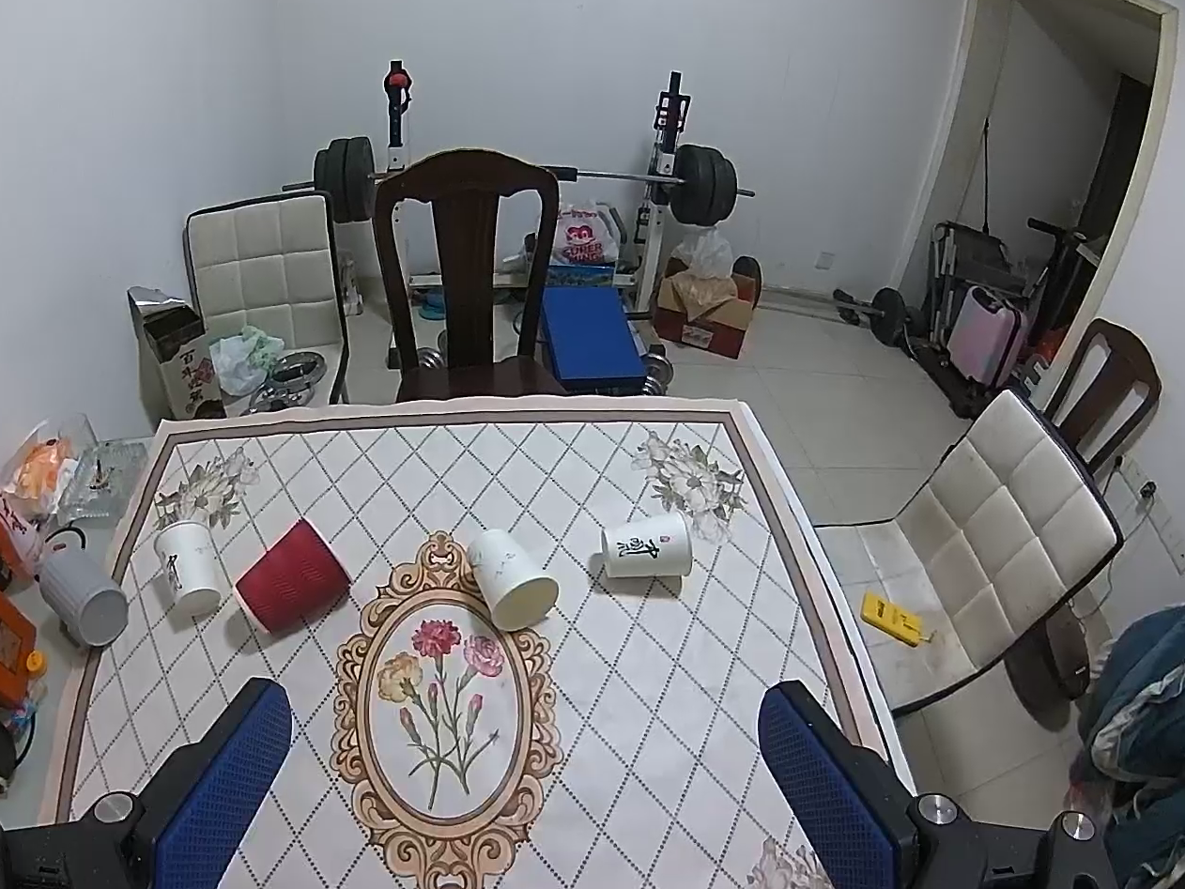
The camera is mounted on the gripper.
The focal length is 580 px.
(1) To move the view from the red cup near column 291, row 575 over to the grey cup near column 84, row 594, should the frame pan right or left?
Solution: Left.
(2) If a scanner bar swept this photo starting at its right side, which would it pass over sooner, the grey cup near column 84, row 594 or the plain white cup near column 512, row 578?
Solution: The plain white cup.
